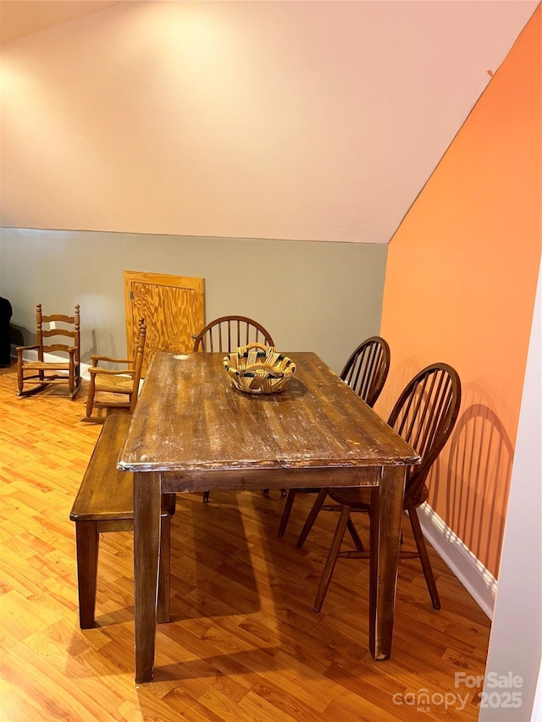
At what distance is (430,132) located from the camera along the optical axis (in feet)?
7.49

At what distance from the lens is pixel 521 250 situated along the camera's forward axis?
5.82 ft

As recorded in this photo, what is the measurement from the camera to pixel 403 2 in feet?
6.26

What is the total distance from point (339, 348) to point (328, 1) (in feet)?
5.82

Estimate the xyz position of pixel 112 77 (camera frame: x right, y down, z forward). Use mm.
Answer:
(-832, -1486, 2758)

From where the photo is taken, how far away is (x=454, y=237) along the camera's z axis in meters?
2.23

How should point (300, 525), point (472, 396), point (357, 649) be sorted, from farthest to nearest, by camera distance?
point (300, 525) → point (472, 396) → point (357, 649)

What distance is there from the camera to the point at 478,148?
80.9 inches

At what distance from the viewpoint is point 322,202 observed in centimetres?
290

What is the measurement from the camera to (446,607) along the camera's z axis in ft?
6.33

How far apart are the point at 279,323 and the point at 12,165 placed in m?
2.36

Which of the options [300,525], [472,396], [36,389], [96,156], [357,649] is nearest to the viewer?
[357,649]

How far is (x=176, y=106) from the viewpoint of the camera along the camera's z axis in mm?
2707

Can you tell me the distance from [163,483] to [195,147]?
6.90 feet

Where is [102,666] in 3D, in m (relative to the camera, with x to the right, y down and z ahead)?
(-0.52, 0.93, 1.61)

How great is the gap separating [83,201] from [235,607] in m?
3.06

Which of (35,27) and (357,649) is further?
(35,27)

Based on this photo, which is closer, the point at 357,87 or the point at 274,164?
the point at 357,87

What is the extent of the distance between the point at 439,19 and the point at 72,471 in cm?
264

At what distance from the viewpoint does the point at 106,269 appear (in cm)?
403

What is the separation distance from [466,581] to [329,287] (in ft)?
5.77

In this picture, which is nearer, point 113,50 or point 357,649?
point 357,649

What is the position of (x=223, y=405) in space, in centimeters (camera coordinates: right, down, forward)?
(-17, 16, 184)
